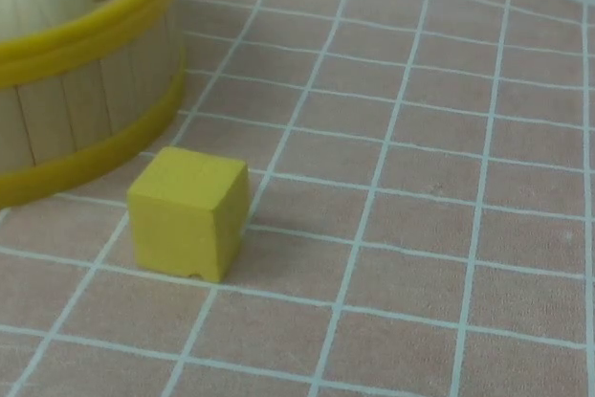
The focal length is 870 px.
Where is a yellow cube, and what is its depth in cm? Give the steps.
Pixel: (187, 198)
Opposite edges: (173, 275), (198, 153)
Size in pixels = √((198 - 173)² + (275 - 153)²) = 125 px
True size ≈ 4.8 cm
Depth = focal length × true size / size in pixels = 870 × 4.8 / 125 = 33.4 cm
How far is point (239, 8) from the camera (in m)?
0.522
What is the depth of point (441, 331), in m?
0.325
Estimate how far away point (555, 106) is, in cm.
45.4
